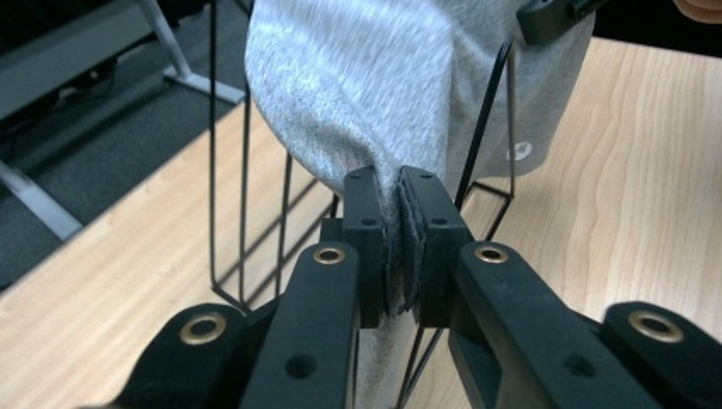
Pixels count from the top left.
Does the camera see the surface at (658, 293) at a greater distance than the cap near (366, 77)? Yes
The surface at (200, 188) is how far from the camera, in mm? 346 millimetres
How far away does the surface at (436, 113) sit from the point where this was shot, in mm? 145 millimetres
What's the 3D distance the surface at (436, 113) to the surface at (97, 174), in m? 1.567 metres
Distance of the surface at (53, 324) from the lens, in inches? 10.6 inches
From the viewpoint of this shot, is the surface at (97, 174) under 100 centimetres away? No
